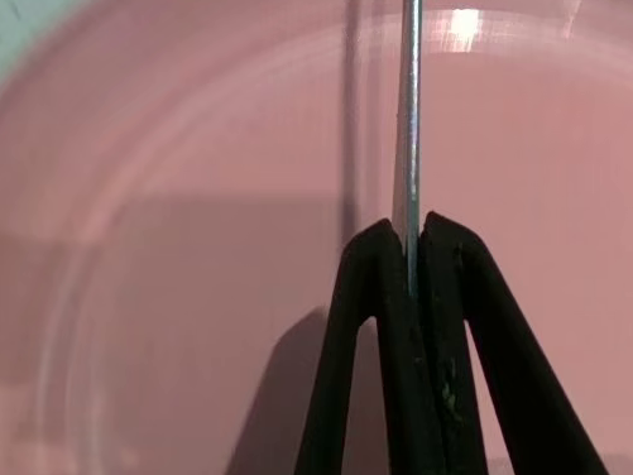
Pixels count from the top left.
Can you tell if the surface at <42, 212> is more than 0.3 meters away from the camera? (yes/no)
No.

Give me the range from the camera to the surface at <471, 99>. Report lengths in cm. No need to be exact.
It's about 17 centimeters away.

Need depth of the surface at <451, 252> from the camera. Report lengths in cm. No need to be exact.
The surface at <451, 252> sits about 12 centimeters away.

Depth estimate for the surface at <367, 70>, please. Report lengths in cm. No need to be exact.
The camera is 17 centimeters from the surface at <367, 70>.

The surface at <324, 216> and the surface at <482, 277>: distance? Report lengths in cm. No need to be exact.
Around 5 centimeters, point to point.

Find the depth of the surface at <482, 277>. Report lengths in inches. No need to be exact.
I'd estimate 5 inches.

